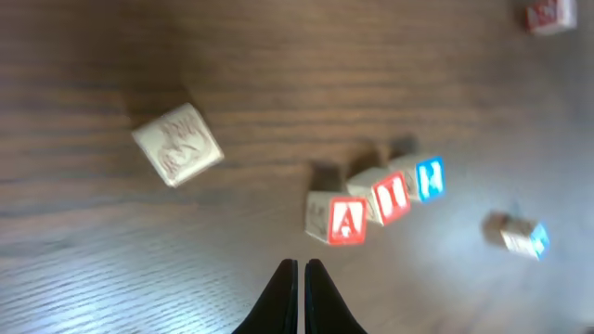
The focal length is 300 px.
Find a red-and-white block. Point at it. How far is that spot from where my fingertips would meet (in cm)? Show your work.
Where the fingertips would meet: at (296, 274), depth ≈ 9.5 cm
Red-and-white block: at (337, 210), depth ≈ 19.1 cm
Forward = object depth − fingertip depth = 19.1 − 9.5 = 9.6 cm
Right of the fingertips ≈ 2.5 cm
Down from the fingertips ≈ -0.7 cm
Distance = √(forward² + right² + down²) = √(9.6² + 2.5² + (-0.7)²) = 9.9 cm
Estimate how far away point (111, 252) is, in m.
0.16
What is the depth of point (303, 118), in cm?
21.1
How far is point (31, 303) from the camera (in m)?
0.14
